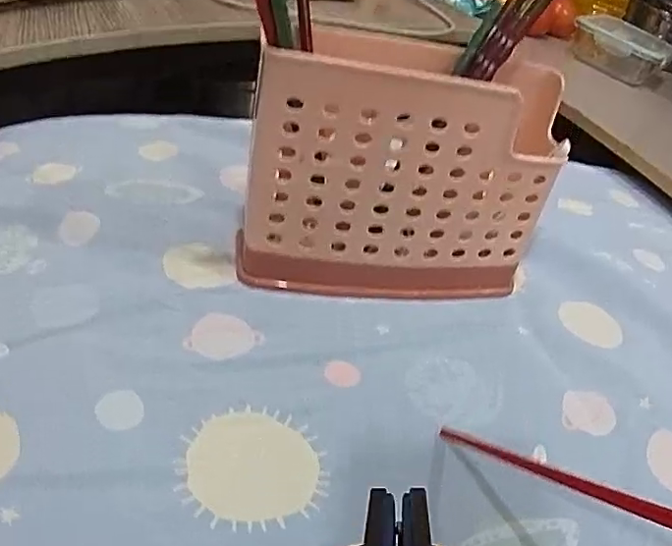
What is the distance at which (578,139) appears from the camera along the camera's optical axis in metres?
0.675

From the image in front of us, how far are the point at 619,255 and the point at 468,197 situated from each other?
0.667 feet

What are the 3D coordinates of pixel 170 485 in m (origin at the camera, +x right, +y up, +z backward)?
(-0.075, -0.091, -0.248)

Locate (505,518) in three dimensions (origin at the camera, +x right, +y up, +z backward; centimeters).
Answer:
(7.9, -11.5, -26.0)

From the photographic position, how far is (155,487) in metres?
0.246

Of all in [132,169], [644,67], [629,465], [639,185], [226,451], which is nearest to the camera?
[226,451]

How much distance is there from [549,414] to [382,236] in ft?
0.460

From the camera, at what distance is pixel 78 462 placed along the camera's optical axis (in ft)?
0.815

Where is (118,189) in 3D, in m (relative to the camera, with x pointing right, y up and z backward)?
(-0.159, 0.064, -0.422)

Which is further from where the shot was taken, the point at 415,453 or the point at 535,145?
the point at 535,145

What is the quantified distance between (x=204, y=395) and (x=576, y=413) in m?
0.206

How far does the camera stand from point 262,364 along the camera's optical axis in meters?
0.314

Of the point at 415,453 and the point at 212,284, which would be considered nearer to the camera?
the point at 415,453

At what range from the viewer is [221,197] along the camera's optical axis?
0.431 metres

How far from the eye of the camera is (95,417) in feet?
0.883

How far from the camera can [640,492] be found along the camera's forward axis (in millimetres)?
280

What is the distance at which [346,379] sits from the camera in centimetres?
31.5

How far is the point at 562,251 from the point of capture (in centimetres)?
45.3

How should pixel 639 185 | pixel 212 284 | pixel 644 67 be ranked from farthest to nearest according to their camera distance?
1. pixel 644 67
2. pixel 639 185
3. pixel 212 284

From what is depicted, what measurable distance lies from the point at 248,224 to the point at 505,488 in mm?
202

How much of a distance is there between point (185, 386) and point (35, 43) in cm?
40.3

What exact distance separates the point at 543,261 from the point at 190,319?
26.4cm

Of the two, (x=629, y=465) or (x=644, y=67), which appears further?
(x=644, y=67)
